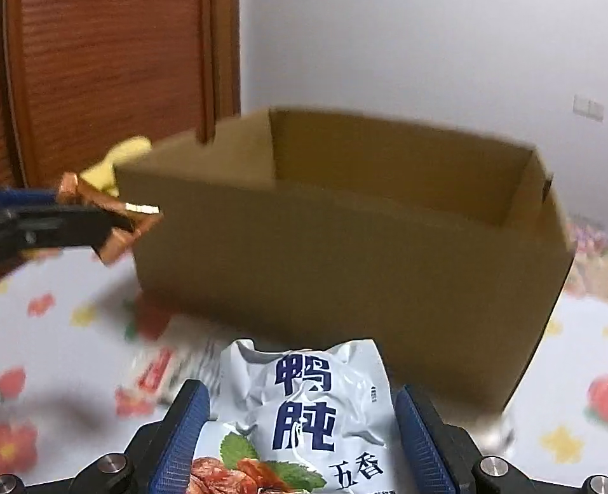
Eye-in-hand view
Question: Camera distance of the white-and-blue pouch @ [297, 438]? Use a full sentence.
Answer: The camera sees the white-and-blue pouch @ [297, 438] at a depth of 9.6cm.

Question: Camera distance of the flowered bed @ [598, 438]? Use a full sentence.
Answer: The camera sees the flowered bed @ [598, 438] at a depth of 18.3cm.

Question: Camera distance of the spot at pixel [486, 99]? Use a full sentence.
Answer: The camera sees the spot at pixel [486, 99] at a depth of 173.3cm.

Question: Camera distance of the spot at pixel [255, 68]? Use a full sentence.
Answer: The camera sees the spot at pixel [255, 68] at a depth of 221.1cm.

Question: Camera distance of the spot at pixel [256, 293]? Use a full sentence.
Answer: The camera sees the spot at pixel [256, 293] at a depth of 25.9cm.

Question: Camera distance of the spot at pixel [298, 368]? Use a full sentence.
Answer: The camera sees the spot at pixel [298, 368] at a depth of 11.1cm.

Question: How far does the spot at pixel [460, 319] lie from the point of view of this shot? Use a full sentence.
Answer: Looking through the camera, the spot at pixel [460, 319] is about 19.5cm away.

